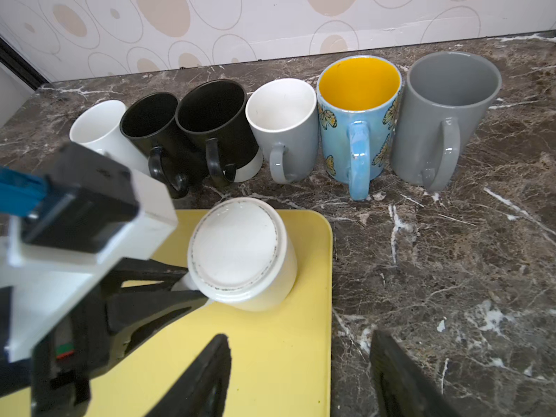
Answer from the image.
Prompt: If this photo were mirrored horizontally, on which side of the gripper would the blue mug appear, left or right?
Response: Left

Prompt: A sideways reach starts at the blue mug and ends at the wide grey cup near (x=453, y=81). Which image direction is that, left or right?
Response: Right

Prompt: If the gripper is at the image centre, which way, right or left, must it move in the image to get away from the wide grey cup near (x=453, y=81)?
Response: Left

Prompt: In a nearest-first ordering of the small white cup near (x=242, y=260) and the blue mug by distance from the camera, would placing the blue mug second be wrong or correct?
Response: Correct

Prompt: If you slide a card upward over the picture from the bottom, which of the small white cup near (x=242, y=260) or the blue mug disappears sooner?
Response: The small white cup

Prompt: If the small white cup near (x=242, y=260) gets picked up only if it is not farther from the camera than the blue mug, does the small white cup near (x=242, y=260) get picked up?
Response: Yes

